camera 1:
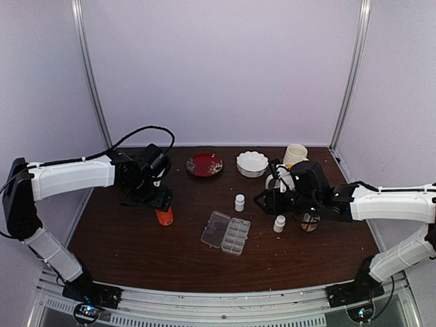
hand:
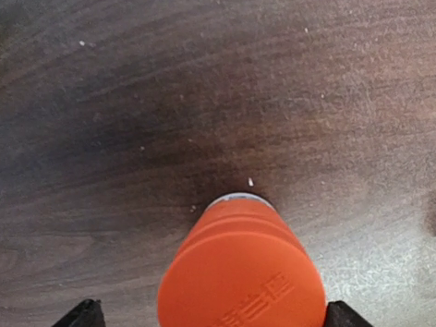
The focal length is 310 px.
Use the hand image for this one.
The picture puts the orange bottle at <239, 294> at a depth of 0.08 m.
